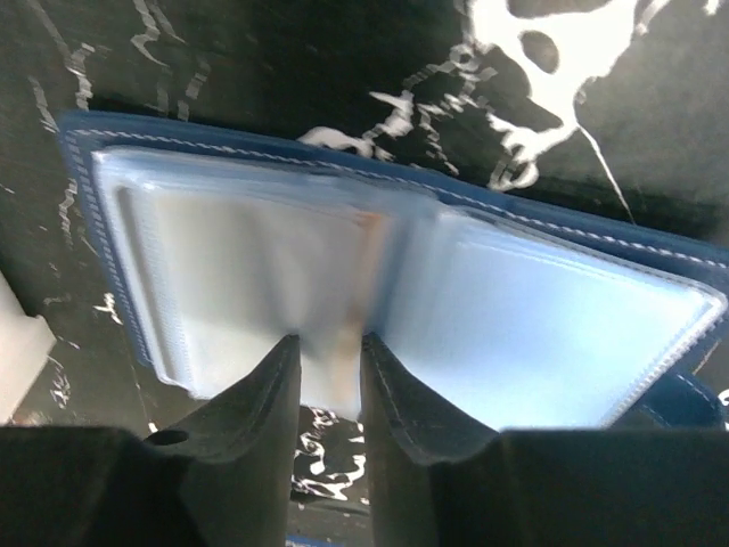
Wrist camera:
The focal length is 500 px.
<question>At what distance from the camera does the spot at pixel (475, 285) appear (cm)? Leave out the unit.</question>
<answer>12.0</answer>
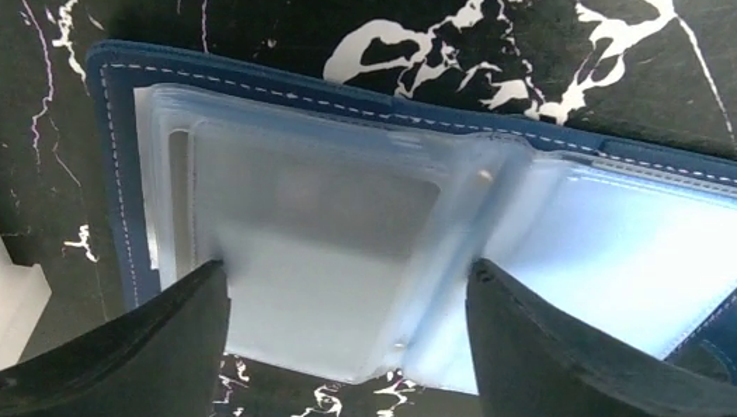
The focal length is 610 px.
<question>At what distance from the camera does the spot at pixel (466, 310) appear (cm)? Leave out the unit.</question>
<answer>15.8</answer>
